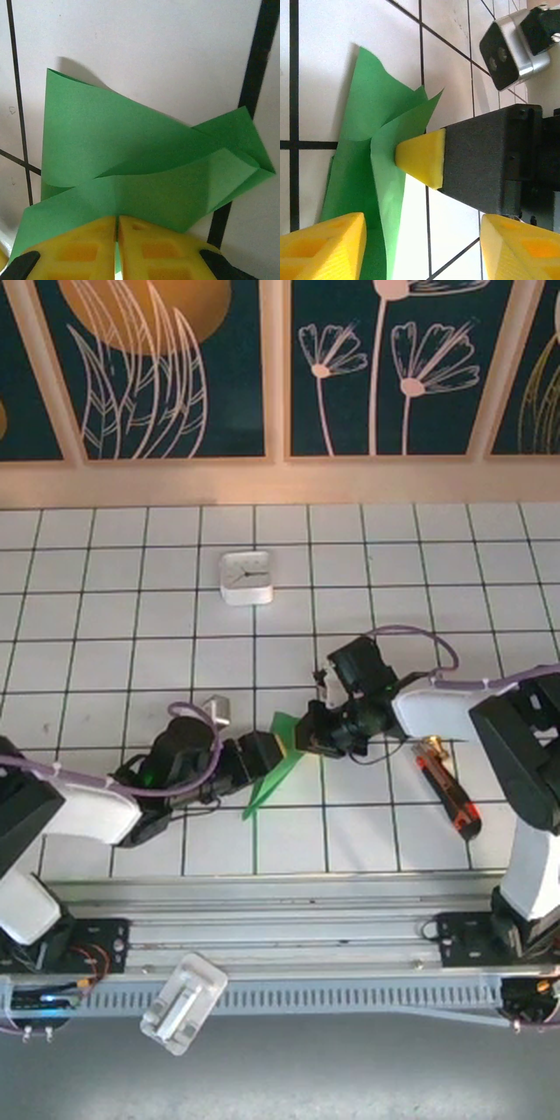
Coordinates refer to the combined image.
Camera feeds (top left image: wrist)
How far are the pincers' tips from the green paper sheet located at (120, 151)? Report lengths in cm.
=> That's about 3 centimeters.
